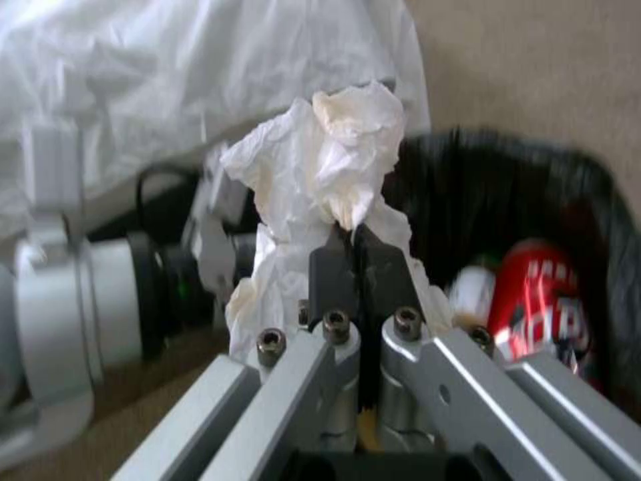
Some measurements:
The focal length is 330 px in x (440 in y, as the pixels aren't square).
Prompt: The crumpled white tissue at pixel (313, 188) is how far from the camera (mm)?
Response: 131 mm

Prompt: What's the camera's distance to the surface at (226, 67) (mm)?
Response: 453 mm

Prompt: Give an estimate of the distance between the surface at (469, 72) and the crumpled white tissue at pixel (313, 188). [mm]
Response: 1126 mm

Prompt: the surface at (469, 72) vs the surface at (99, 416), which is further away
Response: the surface at (469, 72)

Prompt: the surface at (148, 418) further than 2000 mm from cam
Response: nope

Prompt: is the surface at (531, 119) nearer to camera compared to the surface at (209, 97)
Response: nope

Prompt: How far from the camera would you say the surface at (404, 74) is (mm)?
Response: 572 mm

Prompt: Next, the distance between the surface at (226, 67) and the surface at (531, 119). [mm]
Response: 798 mm

